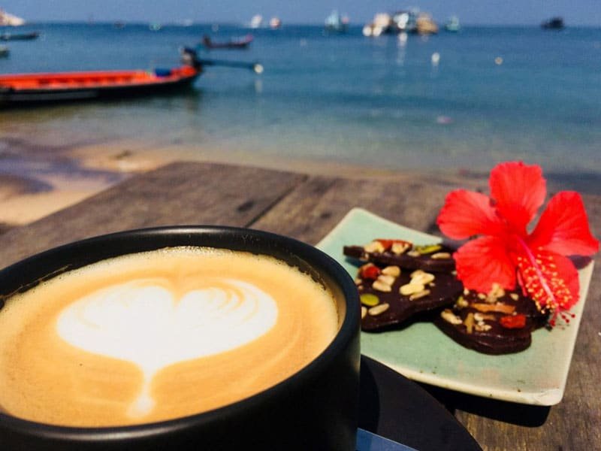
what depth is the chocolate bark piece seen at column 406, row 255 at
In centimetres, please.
About 49.1 cm.
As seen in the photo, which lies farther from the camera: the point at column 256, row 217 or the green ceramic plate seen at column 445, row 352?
The point at column 256, row 217.
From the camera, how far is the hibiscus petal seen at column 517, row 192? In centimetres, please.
About 46.7 cm.
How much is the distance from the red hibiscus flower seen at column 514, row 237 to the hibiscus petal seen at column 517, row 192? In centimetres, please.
About 2.7 cm.
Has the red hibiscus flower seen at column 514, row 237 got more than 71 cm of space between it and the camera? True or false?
False.
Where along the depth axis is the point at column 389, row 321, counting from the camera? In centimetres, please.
About 42.9 cm.
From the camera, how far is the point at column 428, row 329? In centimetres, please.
About 43.7 cm.
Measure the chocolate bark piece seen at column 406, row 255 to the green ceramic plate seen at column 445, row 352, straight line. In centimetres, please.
About 9.2 cm.
